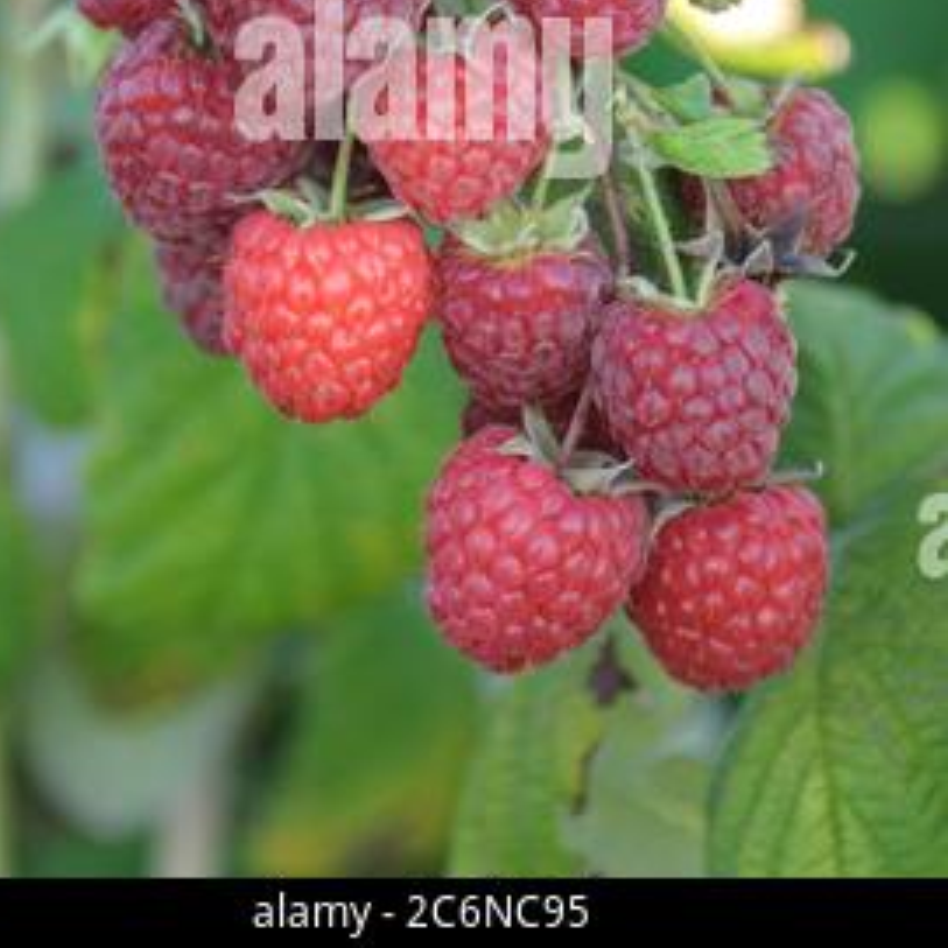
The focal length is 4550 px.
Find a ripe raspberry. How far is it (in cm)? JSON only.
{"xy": [522, 554], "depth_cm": 43.6}
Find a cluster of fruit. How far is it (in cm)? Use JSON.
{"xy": [512, 264], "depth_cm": 43.6}
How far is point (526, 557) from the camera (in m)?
0.436
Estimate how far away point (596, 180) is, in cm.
45.0
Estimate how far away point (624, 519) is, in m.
0.441
